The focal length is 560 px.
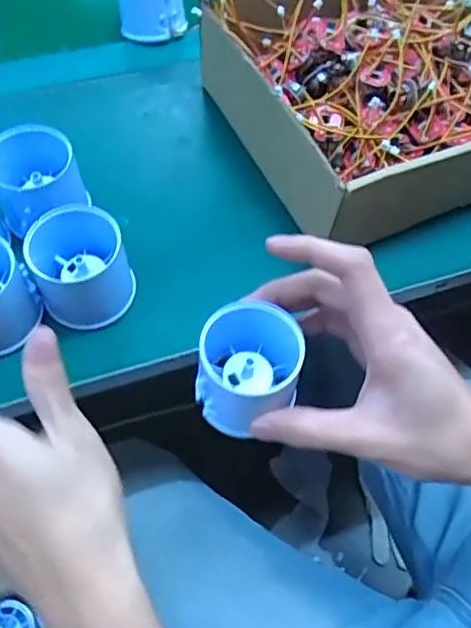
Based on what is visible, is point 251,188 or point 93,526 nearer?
point 93,526

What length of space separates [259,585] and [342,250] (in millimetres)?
288

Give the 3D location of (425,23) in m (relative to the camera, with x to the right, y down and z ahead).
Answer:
(0.127, -0.194, 0.369)

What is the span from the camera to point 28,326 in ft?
1.077

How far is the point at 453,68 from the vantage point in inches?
14.44

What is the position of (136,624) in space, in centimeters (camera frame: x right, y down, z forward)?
(-4.1, 13.0, 24.0)

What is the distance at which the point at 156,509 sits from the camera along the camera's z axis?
0.451 meters

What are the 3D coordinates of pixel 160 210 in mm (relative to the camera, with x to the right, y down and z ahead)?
(-53, -74, 401)

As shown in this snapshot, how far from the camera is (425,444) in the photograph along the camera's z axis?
0.259m

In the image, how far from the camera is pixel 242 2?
37.5 cm

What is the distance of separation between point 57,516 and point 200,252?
0.631 feet

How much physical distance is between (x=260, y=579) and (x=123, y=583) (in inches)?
8.58

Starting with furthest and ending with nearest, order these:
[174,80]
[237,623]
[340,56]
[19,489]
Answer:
[174,80] > [237,623] > [340,56] > [19,489]

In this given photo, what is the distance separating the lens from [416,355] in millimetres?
256

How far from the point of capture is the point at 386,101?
1.173ft

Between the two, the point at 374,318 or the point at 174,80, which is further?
the point at 174,80

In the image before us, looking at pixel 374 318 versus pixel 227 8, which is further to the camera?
pixel 227 8

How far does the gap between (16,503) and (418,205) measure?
0.925 ft

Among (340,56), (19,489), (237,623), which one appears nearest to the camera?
(19,489)

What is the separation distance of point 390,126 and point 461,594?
33.4cm

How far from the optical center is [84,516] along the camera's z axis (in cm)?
24.8

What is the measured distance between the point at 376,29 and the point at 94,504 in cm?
33.8

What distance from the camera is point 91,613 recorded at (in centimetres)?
23.5
